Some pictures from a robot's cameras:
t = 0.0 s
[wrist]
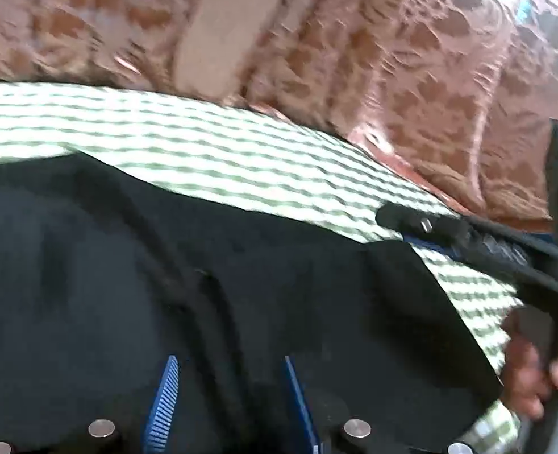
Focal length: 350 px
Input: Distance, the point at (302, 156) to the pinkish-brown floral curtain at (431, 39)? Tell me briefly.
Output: They're about 295 millimetres apart.
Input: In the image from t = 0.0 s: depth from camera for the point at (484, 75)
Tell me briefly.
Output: Looks like 456 millimetres.
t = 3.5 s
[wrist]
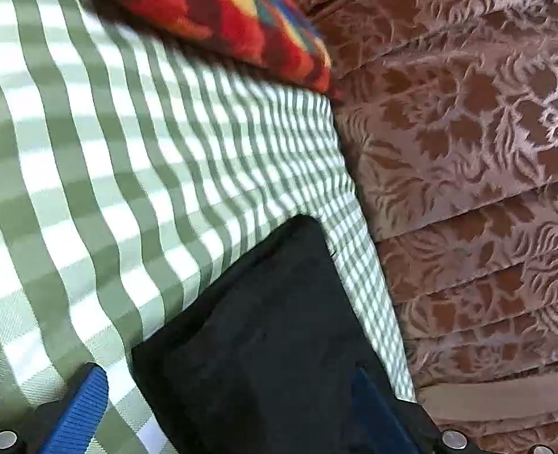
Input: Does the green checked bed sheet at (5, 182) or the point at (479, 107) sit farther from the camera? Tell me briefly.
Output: My answer is the point at (479, 107).
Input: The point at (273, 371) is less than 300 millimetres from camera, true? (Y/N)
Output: Y.
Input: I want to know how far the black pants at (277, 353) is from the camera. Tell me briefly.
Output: Roughly 195 millimetres from the viewpoint.
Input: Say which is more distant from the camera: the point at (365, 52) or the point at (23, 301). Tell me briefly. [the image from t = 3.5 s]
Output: I think the point at (365, 52).
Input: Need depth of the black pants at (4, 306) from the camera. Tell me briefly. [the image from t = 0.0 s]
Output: It's 139 millimetres away.
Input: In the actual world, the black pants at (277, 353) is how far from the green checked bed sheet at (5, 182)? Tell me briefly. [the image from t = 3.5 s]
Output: Estimated: 166 millimetres.
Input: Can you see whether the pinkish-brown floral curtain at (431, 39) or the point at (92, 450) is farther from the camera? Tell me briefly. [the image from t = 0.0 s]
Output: Looks like the pinkish-brown floral curtain at (431, 39).
